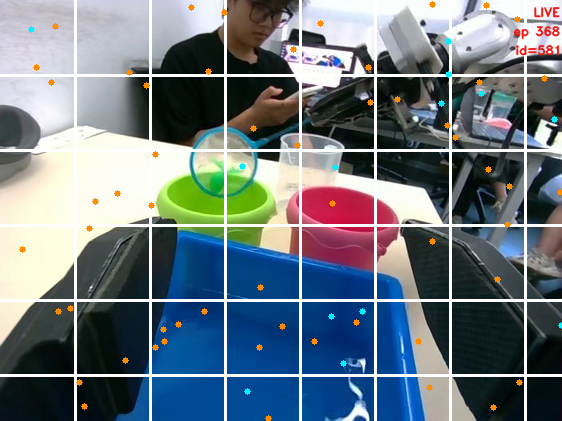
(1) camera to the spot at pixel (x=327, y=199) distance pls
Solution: approx. 37.1 cm
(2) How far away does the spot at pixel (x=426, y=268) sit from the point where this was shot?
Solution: approx. 8.5 cm
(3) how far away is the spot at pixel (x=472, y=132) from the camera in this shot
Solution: approx. 117.6 cm
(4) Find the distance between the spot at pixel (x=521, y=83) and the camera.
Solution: approx. 33.4 cm
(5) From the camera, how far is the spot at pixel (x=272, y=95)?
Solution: approx. 89.4 cm
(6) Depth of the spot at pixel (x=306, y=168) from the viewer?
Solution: approx. 44.6 cm
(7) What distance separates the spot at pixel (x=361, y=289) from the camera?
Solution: approx. 26.9 cm
